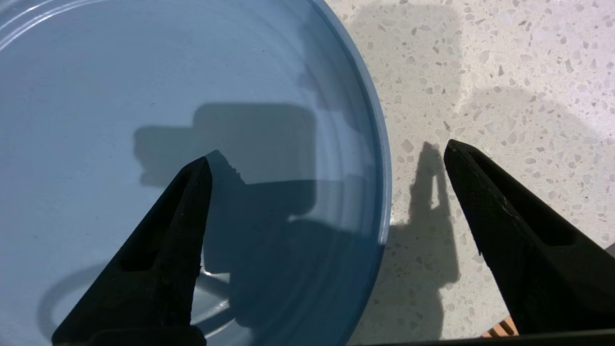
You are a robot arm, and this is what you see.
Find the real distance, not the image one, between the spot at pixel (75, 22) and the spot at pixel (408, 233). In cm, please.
16.4 cm.
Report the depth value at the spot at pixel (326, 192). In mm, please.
132 mm.
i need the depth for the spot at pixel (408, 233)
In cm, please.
13.7 cm.
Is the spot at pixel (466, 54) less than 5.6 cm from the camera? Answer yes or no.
No.
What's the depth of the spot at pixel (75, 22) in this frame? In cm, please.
13.2 cm.
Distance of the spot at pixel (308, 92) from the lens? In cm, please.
13.3 cm.
